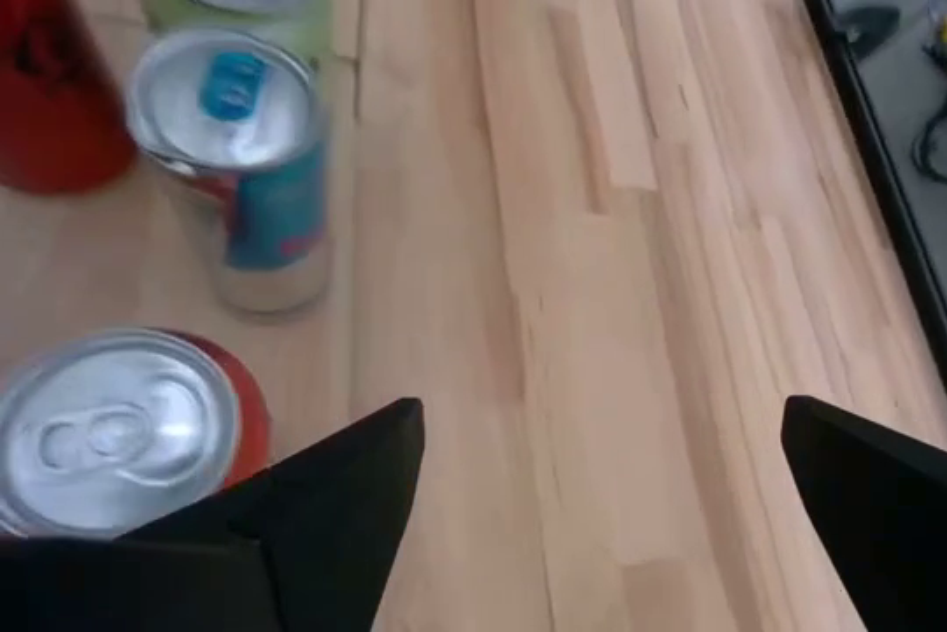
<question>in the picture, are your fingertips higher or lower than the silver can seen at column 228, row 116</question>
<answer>The fingertips are lower in the picture.</answer>
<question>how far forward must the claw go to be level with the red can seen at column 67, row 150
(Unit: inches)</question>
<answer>6 inches from the fingertips.</answer>
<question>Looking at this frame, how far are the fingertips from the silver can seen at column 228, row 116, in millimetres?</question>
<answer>Roughly 145 millimetres.</answer>
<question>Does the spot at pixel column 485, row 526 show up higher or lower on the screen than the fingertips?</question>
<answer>In the image, the spot at pixel column 485, row 526 appears lower than the fingertips.</answer>
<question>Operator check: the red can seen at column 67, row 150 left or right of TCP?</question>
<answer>The red can seen at column 67, row 150? left.</answer>
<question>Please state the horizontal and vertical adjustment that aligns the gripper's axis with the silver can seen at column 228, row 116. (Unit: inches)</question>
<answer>You'd move 4 inches to the left and 2 inches up.</answer>
